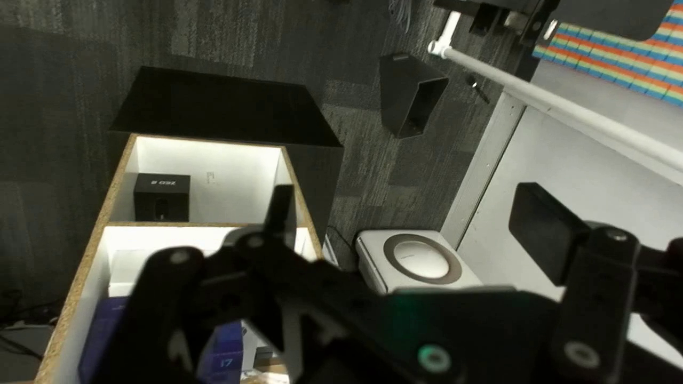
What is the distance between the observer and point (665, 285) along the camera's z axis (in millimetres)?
103

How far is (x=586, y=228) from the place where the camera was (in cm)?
11.7

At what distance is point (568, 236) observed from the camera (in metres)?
0.118
